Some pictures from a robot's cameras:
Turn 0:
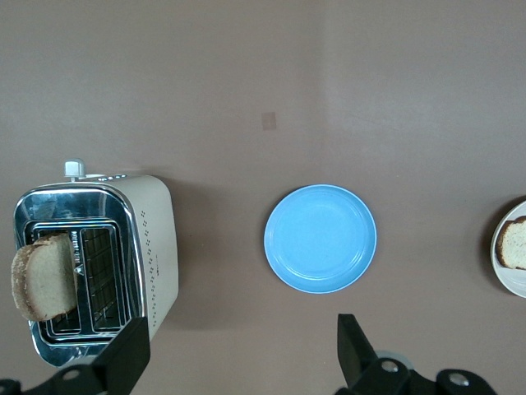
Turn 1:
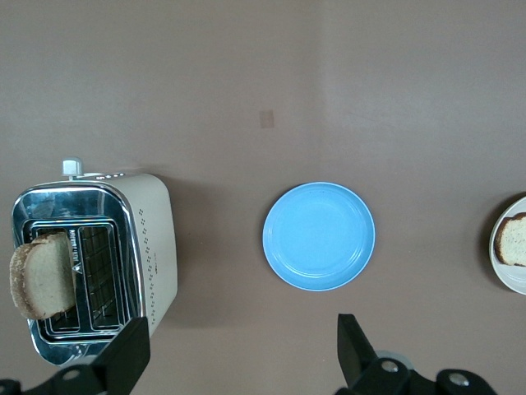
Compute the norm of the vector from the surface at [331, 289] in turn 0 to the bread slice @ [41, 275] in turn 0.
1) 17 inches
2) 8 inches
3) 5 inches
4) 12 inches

1

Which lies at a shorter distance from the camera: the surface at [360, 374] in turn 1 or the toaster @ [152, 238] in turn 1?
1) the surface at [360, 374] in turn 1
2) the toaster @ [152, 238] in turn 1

1

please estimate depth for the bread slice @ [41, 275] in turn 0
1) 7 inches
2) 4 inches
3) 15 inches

3

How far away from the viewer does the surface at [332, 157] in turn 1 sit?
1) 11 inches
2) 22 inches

2

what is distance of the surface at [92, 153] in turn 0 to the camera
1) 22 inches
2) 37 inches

1

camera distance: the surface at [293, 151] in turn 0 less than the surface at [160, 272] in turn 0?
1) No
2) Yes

1

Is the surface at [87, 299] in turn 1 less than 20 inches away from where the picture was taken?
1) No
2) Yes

2

